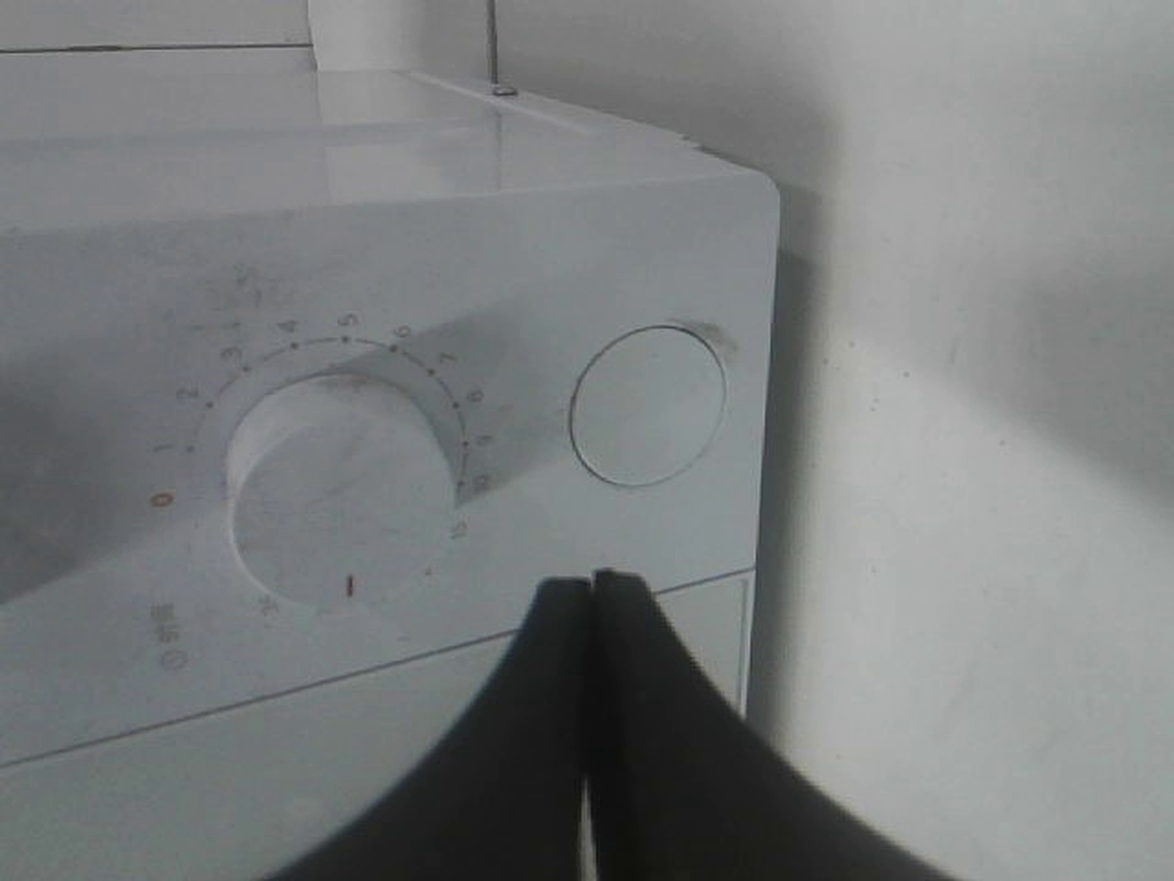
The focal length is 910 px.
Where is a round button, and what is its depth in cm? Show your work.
Position in the image: (646, 406)
Edge pixels: (589, 465), (707, 347)
Apparent size = sqrt((707 - 589)^2 + (465 - 347)^2) = 167 px
True size ≈ 3.4 cm
Depth = focal length * true size / apparent size = 910 * 3.4 / 167 = 18.5 cm
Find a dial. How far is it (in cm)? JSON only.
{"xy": [343, 485], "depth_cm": 14.8}
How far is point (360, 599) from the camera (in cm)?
15.7
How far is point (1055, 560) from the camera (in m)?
0.154
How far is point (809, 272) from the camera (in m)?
0.205
